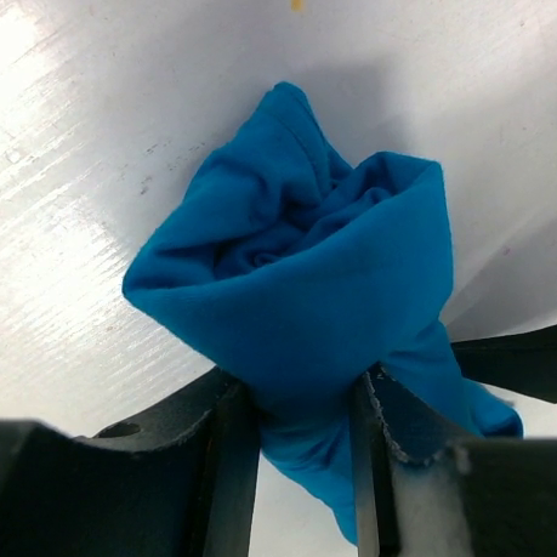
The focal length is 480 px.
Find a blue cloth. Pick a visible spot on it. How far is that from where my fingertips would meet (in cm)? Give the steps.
Where the fingertips would meet: at (309, 346), depth: about 14.9 cm
Blue cloth: at (299, 267), depth: about 10.6 cm
Ahead = object depth - fingertip depth = 10.6 - 14.9 = -4.3 cm
Right of the fingertips: about -0.1 cm
Down from the fingertips: about -2.3 cm
Total distance = sqrt(ahead^2 + right^2 + down^2) = sqrt((-4.3)^2 + (-0.1)^2 + (-2.3)^2) = 4.9 cm
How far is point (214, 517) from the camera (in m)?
0.07
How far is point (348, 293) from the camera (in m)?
0.11
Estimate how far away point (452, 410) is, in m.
0.17
